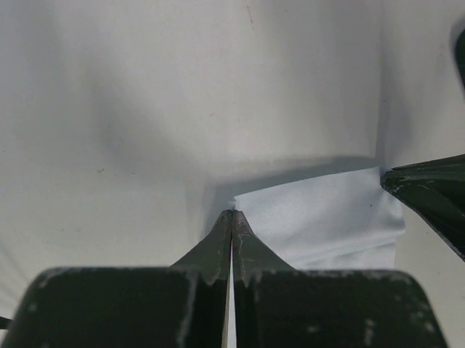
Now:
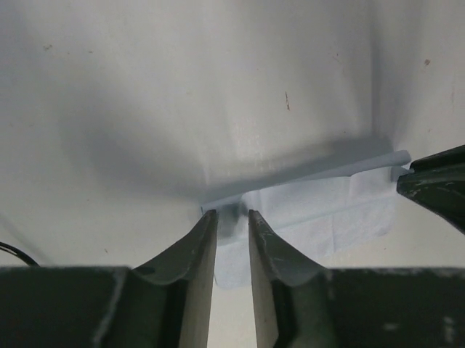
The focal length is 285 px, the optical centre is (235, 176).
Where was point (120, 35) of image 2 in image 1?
[158, 160]
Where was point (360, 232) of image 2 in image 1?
hidden
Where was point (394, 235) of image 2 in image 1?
hidden
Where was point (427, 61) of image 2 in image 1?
hidden
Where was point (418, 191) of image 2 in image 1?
moved
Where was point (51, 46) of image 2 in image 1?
[103, 169]
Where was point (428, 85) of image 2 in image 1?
hidden
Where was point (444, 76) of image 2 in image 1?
hidden
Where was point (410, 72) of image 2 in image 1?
hidden
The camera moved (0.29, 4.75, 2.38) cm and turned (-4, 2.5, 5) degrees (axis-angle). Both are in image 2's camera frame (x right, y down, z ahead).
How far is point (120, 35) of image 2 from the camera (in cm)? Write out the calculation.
In image 1: (158, 160)
Lens distortion: small
Without the rotation = (158, 160) rotated by (4, -2.5, -5) degrees = (142, 147)
Disparity in y = 147 − 35 = 112 px
Pixels from centre = 147 − 176 = -29 px
Depth = (focal length × move down − pixels from centre × move ahead) / disparity = (285 × 4.75 − (-29) × 2.38) / 112 = (1353.75 − (-69.02)) / 112 = 1422.77 / 112 = 12.7 cm
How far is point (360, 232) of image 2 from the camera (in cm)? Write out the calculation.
In image 1: hidden, so can't triangulate
Estimated depth ≈ 20.1 cm
